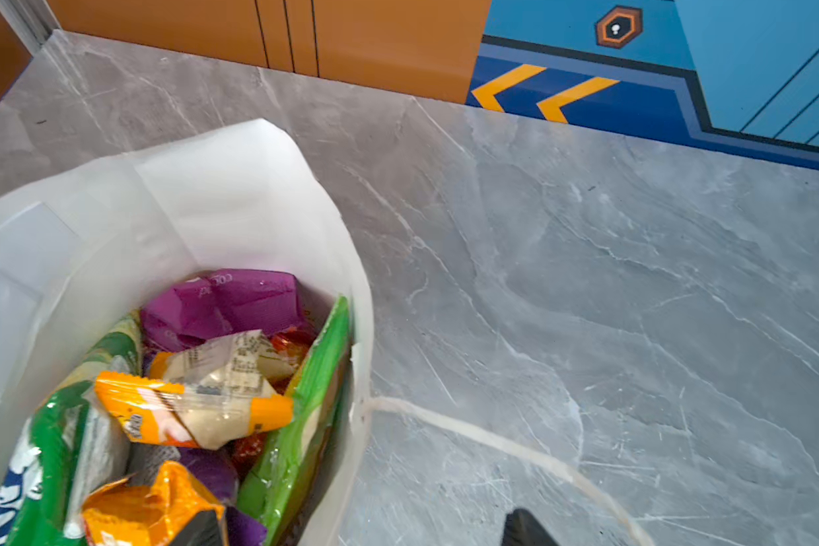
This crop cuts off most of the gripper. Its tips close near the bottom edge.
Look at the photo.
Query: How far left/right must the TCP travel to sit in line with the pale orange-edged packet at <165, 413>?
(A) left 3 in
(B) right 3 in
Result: A
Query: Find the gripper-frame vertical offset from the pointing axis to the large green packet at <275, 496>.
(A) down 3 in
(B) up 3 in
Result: A
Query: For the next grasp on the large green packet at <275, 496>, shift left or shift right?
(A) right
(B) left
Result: B
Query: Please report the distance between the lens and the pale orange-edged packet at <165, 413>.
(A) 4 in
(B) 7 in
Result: B
